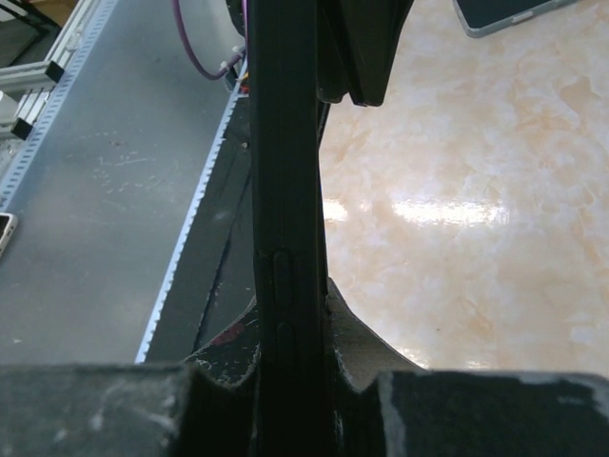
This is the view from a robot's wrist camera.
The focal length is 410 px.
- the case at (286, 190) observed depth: 7.3 centimetres
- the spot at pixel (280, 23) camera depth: 6.8 centimetres
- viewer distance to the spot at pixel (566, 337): 29.1 centimetres
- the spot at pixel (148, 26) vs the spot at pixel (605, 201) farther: The spot at pixel (148, 26)
